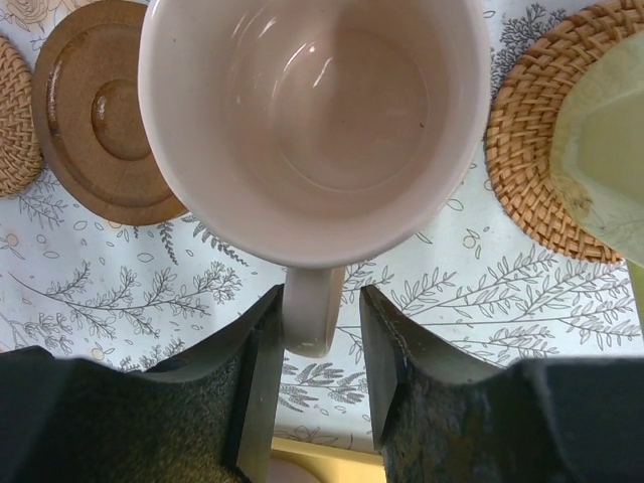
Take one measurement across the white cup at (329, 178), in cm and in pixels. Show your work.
Physical span ≈ 7.5 cm
Edge pixels: (165, 178), (462, 178)
Apparent span = 462 − 165 = 297 px
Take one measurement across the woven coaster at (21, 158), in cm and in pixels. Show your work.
Physical span ≈ 7.2 cm
Edge pixels: (21, 57), (21, 189)
Apparent span = 189 − 57 = 132 px
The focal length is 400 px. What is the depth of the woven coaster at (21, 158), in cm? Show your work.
Depth = focal length × physical span ÷ apparent span = 400 × 7.2 ÷ 132 = 21.8 cm
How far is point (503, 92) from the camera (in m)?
0.165
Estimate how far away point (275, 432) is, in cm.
24.2
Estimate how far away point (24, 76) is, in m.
0.207
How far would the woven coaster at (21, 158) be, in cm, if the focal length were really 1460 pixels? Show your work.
Depth = focal length × physical span ÷ apparent span = 1460 × 7.2 ÷ 132 = 79.6 cm
